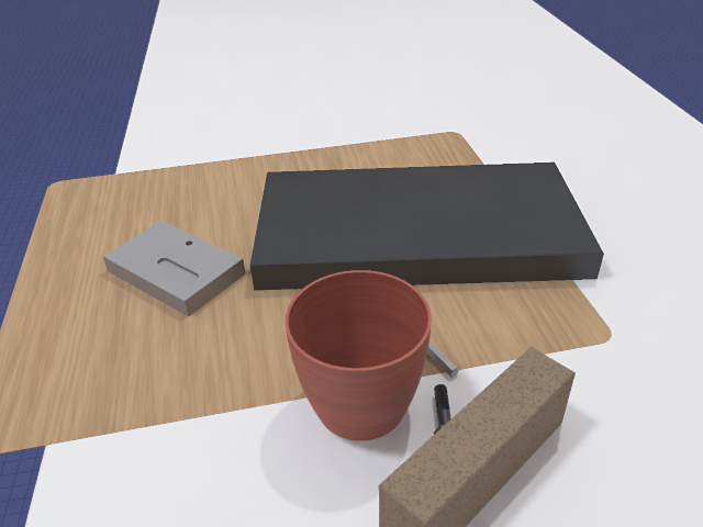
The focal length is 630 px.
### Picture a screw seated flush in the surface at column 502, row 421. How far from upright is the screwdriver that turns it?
0°

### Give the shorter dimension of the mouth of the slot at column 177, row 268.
0.9 cm

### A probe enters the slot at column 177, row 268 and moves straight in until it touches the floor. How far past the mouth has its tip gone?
0.3 cm

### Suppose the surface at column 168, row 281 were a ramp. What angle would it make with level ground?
0°

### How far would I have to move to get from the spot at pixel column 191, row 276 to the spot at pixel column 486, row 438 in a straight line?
25.6 cm

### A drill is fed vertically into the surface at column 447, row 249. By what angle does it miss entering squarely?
0°

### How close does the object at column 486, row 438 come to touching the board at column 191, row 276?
21.0 cm

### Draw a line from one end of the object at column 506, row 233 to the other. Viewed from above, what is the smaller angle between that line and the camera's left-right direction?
1°

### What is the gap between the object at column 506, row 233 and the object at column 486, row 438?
10.8 cm

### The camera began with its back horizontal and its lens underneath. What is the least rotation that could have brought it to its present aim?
52°

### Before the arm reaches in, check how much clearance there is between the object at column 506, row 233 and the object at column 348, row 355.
7.4 cm

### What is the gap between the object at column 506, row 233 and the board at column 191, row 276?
0.9 cm

